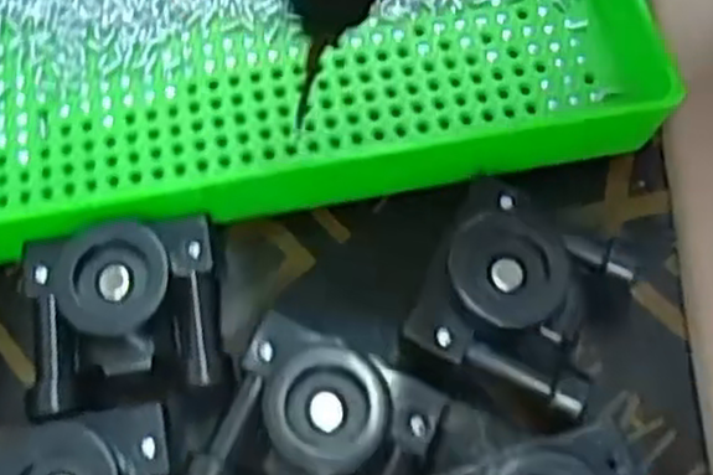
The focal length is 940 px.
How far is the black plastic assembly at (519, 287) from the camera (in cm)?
26.5
